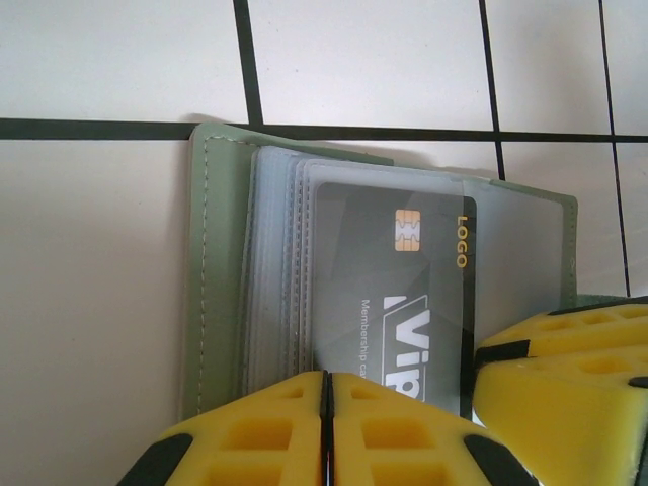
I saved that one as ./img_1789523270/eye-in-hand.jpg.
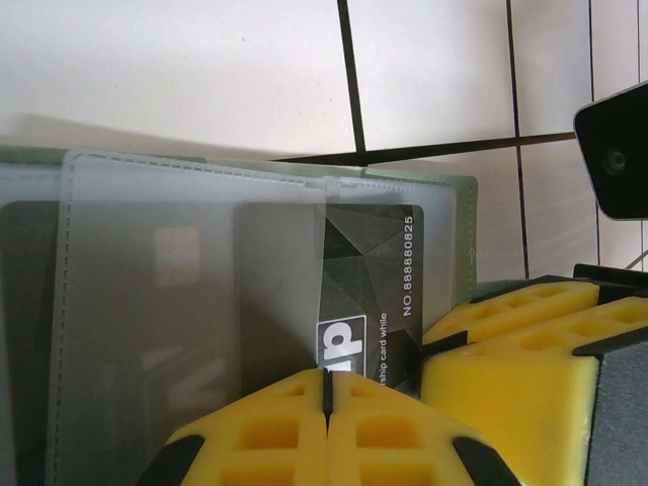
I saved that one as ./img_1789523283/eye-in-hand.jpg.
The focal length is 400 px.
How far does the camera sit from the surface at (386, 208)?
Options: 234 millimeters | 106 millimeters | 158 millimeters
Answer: 106 millimeters
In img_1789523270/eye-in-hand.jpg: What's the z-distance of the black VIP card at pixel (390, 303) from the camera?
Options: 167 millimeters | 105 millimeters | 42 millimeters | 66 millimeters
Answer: 105 millimeters
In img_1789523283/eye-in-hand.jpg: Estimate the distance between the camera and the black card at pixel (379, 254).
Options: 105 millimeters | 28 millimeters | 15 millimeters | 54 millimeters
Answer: 105 millimeters
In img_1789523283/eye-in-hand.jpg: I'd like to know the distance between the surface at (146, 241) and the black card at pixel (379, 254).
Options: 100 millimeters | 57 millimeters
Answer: 57 millimeters
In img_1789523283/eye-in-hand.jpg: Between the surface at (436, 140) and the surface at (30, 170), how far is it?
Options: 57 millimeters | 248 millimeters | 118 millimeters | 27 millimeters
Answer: 118 millimeters
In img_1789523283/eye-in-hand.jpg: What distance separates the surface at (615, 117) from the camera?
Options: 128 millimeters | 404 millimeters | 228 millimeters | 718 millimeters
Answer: 128 millimeters
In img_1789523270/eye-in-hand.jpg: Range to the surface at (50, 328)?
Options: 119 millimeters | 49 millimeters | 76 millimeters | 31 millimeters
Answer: 76 millimeters
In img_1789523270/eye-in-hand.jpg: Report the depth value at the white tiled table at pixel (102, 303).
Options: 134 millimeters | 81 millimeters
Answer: 81 millimeters
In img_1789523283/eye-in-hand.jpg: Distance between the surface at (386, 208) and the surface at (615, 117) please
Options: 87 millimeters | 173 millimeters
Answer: 87 millimeters
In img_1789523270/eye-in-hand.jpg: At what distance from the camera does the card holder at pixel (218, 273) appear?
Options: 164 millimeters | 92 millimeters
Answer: 92 millimeters
